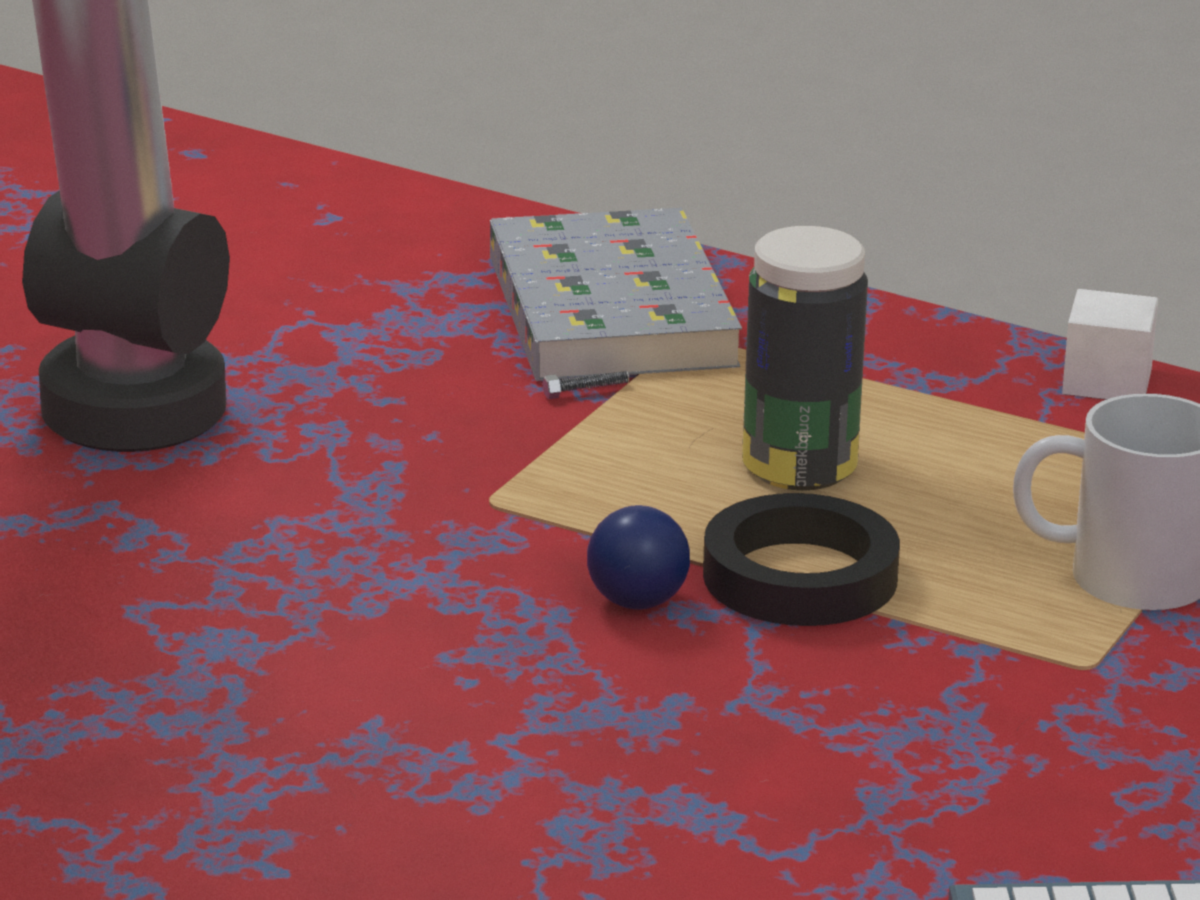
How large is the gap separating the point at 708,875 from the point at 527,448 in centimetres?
45.6

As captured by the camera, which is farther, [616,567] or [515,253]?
[515,253]

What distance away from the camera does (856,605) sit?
6.250 feet

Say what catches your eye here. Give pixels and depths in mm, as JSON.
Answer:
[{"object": "book", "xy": [613, 293], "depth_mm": 2214}, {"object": "jar", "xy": [804, 357], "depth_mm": 1995}]

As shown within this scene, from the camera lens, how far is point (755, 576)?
6.236 ft

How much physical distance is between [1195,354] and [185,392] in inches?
90.49

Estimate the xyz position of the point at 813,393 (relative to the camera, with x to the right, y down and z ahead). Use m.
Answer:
(0.122, -0.032, 2.005)

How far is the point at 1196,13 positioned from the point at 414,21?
115.9 centimetres

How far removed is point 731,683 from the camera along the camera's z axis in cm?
185.2

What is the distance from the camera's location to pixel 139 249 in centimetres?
203.1

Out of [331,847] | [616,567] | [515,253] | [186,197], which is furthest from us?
[186,197]

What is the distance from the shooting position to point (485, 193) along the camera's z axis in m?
2.427

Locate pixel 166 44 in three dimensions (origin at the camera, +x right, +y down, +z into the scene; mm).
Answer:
(-621, -581, 5018)

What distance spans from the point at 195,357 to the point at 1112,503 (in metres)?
0.568

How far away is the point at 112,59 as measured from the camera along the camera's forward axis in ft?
6.449

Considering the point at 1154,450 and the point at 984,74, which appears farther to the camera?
the point at 984,74

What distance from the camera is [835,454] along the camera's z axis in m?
2.029

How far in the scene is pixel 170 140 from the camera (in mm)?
2503
